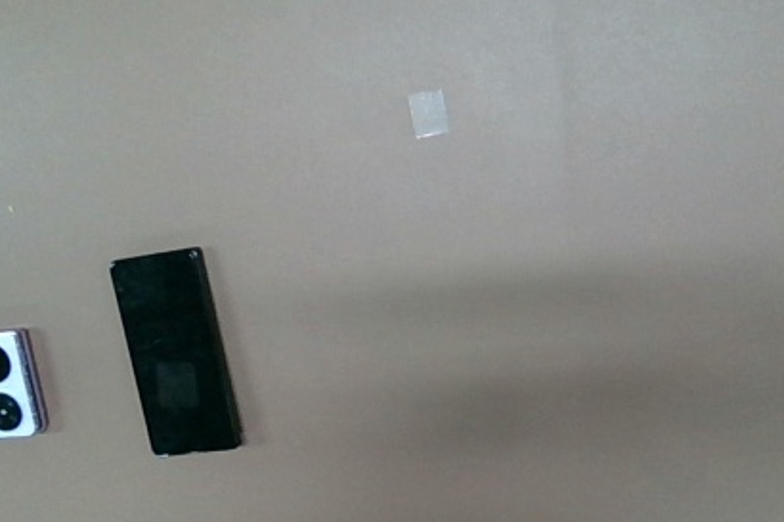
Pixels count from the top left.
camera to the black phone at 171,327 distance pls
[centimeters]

55.8

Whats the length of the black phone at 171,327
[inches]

6.1

